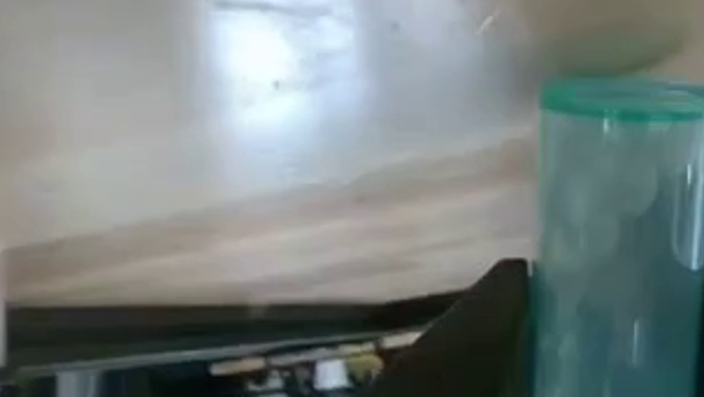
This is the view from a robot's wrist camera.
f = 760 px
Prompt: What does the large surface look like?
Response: Pale and glossy, with a beige streaked band.

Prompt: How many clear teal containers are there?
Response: Just one.

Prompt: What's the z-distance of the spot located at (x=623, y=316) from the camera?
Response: 7.9 cm

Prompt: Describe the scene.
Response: A translucent teal cylinder with a green rim stands at the right, beside a dark angled shape. Behind it is a pale, shiny surface with a bright reflection and a beige band along its lower part. Below a dark edge, some small, blurry items are partly visible.

